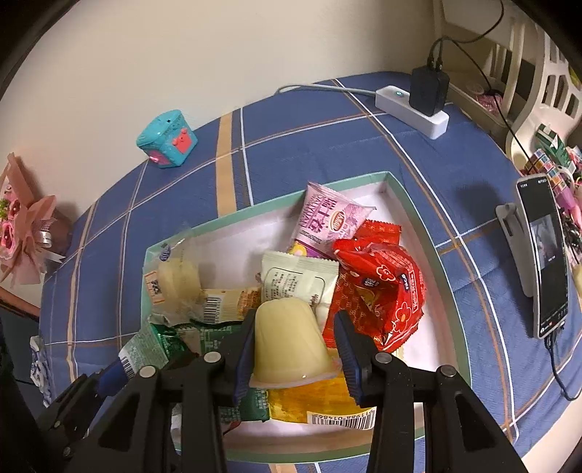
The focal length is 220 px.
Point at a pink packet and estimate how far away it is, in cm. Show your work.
Position in the image: (330, 217)
Edges: (299, 217), (354, 234)
Size in the image = sqrt((354 - 299)**2 + (234 - 217)**2) = 58 px
Real size ~ 4.6 cm
Depth = focal length * real size / size in the image = 220 * 4.6 / 58 = 17.4 cm
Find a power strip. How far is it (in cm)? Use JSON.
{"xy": [391, 99], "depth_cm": 24.7}
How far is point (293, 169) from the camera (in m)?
0.259
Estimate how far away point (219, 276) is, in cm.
22.4
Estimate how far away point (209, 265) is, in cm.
23.2
